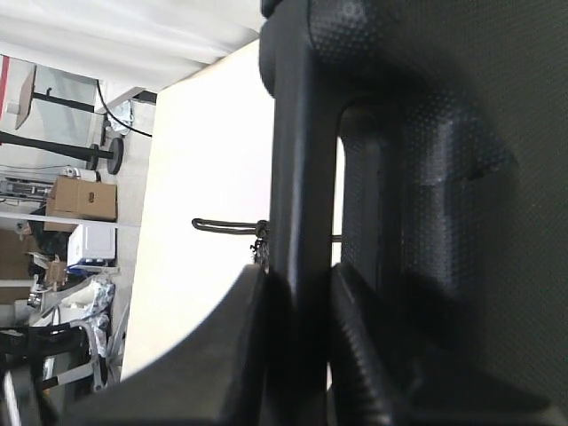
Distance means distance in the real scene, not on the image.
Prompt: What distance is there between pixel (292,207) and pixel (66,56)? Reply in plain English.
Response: Looks like 0.75 m.

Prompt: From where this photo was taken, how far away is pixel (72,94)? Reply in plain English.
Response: Pixel (72,94) sits about 4.38 m away.

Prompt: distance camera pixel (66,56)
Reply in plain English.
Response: Depth: 0.72 m.

